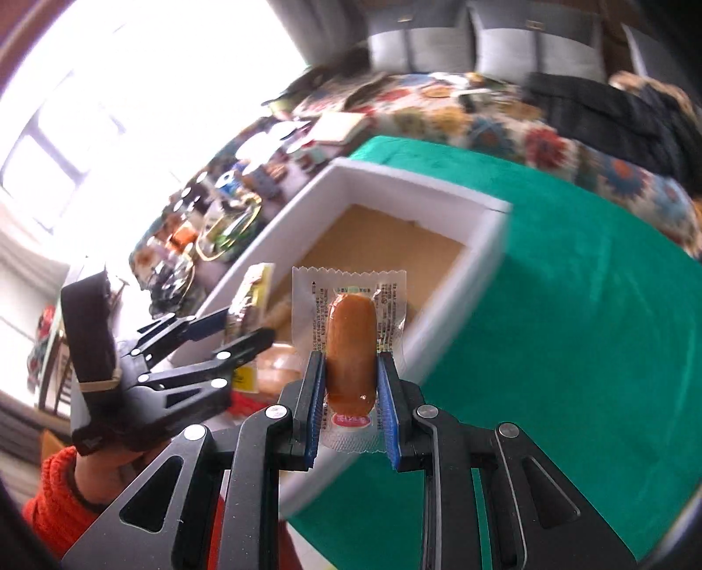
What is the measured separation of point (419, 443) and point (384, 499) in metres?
0.277

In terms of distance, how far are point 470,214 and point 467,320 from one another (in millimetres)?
137

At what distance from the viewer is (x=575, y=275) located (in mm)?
283

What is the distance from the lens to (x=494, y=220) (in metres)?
0.266

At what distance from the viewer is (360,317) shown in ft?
0.377

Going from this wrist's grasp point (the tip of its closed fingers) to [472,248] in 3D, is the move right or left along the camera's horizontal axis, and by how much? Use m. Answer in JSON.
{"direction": "right", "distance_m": 0.130}

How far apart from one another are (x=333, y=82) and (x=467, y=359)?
153.1cm

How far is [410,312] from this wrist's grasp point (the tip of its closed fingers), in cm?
24.4

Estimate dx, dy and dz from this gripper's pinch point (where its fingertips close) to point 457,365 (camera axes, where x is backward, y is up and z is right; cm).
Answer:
(-17.6, -5.5, 13.4)

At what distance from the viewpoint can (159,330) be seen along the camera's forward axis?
0.184m

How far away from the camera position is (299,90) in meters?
1.152

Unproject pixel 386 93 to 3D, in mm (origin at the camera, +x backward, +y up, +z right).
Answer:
(-938, 856, 171)

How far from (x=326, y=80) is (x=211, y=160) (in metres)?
0.798

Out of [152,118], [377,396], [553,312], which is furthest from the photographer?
[152,118]

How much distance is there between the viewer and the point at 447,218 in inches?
13.97

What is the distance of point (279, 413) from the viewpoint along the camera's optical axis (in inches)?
3.04

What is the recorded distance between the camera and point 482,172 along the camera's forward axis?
1.423ft

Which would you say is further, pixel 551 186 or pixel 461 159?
pixel 461 159

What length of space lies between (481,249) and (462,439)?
24.1 centimetres

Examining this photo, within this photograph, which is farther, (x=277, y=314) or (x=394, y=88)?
(x=394, y=88)

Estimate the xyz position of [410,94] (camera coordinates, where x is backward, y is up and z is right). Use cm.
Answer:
(-85.9, 79.2, 25.4)

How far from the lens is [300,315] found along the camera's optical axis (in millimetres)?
143

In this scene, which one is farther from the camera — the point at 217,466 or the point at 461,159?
the point at 461,159

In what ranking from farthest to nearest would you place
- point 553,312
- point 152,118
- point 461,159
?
point 152,118 > point 461,159 > point 553,312

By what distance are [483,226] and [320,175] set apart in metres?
0.304

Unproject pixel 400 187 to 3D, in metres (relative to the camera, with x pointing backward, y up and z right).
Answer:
(-0.376, 0.153, 0.079)

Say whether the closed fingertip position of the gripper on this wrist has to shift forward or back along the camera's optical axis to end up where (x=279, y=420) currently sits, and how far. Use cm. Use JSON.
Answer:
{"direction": "back", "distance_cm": 5.5}
